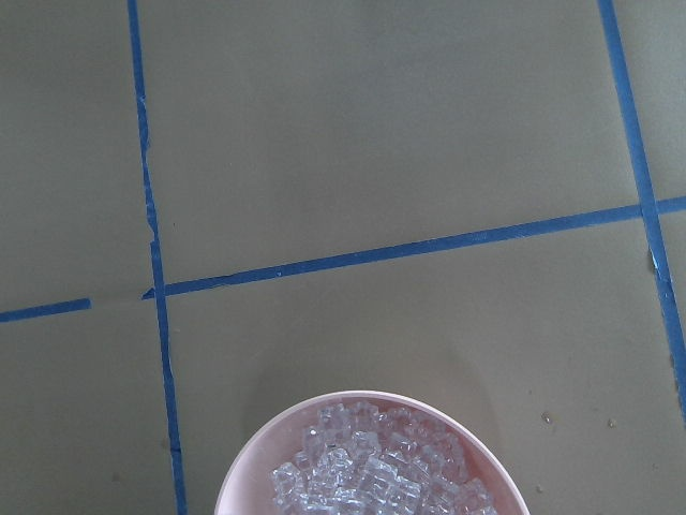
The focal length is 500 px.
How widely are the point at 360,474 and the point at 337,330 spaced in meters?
0.112

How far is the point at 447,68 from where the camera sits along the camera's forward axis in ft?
1.330

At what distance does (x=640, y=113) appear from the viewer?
373 mm

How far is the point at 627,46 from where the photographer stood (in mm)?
378

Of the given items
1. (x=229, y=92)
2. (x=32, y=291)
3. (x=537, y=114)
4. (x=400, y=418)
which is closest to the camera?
(x=400, y=418)

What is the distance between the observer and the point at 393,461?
0.349 metres

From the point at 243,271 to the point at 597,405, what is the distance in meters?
0.299

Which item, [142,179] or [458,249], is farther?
[142,179]

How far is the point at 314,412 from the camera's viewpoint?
0.352 m

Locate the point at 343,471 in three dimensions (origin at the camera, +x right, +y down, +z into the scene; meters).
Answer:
(-0.001, 0.154, 0.355)

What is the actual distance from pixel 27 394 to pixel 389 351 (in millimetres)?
350

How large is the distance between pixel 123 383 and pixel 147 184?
0.183 meters

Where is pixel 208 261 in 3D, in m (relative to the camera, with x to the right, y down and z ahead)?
(-0.121, 0.005, 0.440)

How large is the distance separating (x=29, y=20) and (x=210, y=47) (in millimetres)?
209

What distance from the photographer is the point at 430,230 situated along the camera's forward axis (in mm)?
400

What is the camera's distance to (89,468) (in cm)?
45.1

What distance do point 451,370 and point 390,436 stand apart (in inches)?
2.87

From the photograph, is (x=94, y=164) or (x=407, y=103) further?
(x=94, y=164)

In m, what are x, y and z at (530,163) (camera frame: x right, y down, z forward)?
(0.145, -0.072, 0.387)

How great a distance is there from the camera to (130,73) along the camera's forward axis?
470mm

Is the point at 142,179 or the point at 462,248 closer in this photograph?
the point at 462,248

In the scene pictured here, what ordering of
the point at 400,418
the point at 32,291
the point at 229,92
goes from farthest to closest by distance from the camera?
1. the point at 32,291
2. the point at 229,92
3. the point at 400,418

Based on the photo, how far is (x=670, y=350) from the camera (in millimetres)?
358
